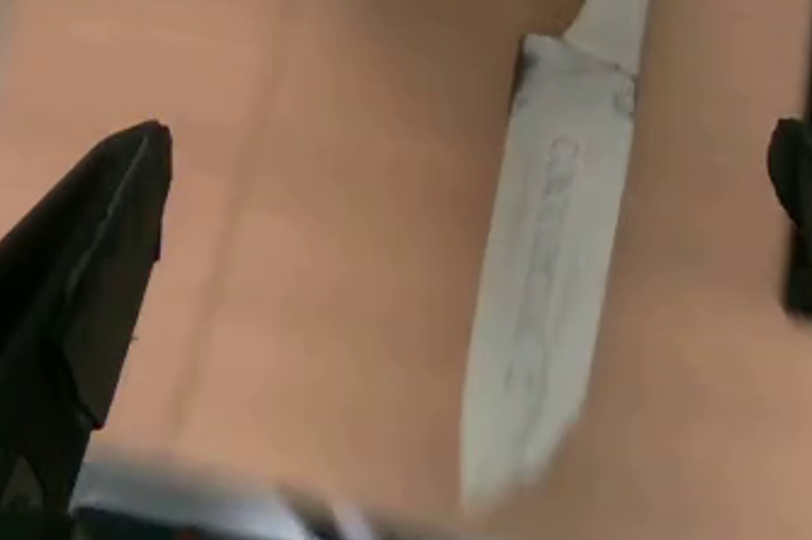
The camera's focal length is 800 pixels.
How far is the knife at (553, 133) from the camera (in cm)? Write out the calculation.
Real size: about 4.6 cm
Edge pixels: (509, 126), (629, 146)
Size in pixels = sqrt((629 - 509)^2 + (146 - 126)^2) = 122 px
Distance from the camera = focal length * real size / size in pixels = 800 * 4.6 / 122 = 30.2 cm
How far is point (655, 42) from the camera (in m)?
0.324
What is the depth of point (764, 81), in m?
0.317
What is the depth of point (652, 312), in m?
0.296
